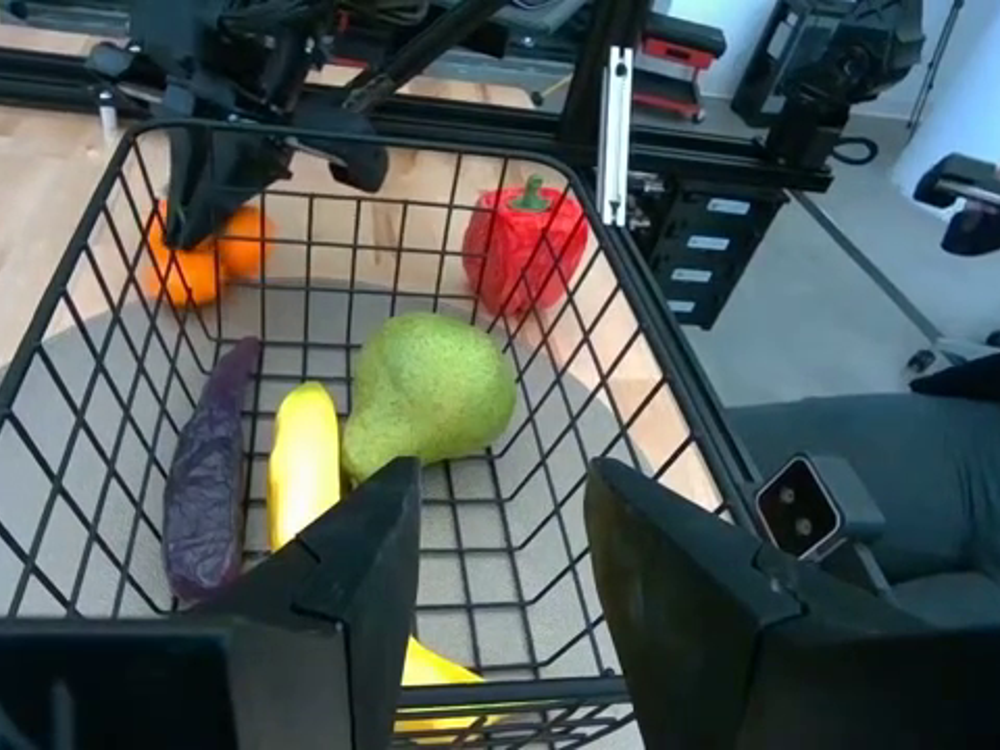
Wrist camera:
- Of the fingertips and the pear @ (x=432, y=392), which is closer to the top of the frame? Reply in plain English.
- The pear @ (x=432, y=392) is nearer the top of the frame than the fingertips.
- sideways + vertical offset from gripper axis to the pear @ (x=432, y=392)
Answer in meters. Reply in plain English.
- The alignment correction needed for the pear @ (x=432, y=392) in the gripper's own frame is 0.014 m to the left and 0.057 m down.
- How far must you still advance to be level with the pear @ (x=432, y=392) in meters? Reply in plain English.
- Along where the gripper points, the separation between its tips and the pear @ (x=432, y=392) is 0.198 m.
